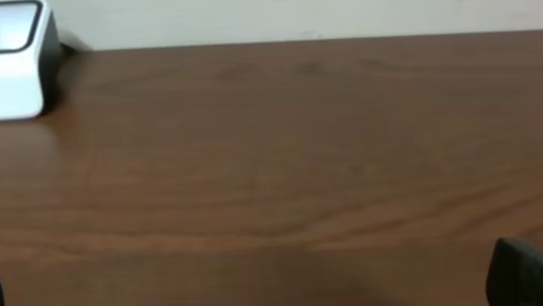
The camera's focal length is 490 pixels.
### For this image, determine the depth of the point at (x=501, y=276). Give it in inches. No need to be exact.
approx. 4 inches

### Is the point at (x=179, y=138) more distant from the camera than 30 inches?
nope

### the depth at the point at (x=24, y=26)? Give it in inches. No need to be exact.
approx. 18 inches

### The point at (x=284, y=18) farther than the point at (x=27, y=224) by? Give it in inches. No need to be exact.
approx. 10 inches

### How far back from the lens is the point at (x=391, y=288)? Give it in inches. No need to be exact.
approx. 12 inches

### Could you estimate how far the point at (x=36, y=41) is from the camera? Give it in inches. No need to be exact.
approx. 17 inches

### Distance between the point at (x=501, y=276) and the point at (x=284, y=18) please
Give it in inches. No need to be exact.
approx. 21 inches

